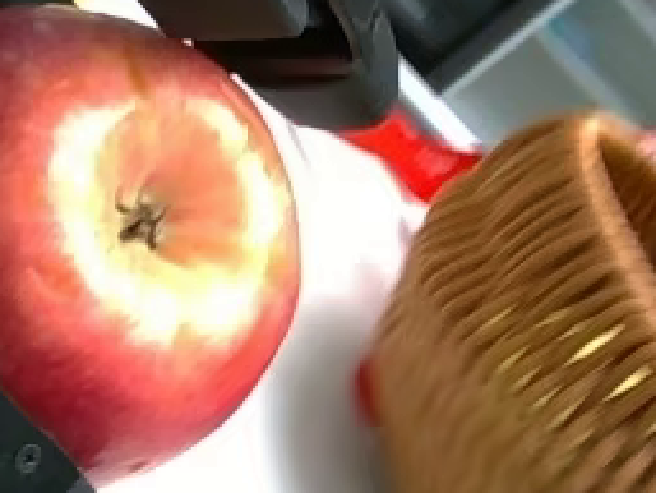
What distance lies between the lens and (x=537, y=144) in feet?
0.79

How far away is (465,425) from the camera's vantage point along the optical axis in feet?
0.73

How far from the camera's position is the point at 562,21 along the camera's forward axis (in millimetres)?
3793

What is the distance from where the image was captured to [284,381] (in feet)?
0.87

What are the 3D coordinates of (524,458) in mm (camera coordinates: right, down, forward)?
(38, 41, 208)

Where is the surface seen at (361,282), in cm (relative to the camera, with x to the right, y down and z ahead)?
(1.0, 1.1, 33.7)

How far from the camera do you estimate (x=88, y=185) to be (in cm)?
11.7

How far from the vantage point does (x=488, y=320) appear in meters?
0.22

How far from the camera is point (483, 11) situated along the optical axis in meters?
3.69

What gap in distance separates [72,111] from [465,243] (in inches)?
5.13

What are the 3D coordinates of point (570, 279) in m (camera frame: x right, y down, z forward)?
(0.047, 0.006, 0.207)

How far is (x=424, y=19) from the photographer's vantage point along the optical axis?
12.114 ft

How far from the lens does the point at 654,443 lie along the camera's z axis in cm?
19.3
